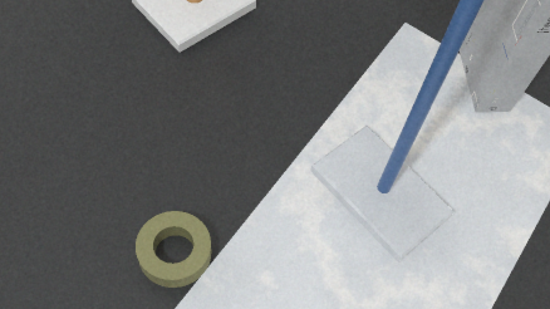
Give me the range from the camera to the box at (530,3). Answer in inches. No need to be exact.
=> 21 inches
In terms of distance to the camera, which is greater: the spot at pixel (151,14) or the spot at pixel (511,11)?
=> The spot at pixel (151,14)
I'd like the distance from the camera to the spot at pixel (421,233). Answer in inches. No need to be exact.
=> 22 inches
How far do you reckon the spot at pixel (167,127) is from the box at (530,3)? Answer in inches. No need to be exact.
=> 13 inches
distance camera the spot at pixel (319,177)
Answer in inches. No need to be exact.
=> 23 inches
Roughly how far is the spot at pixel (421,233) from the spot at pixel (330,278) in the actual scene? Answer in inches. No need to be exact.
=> 3 inches
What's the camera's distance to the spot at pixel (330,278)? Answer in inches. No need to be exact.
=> 22 inches
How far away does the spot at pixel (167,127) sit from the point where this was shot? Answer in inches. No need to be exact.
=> 24 inches
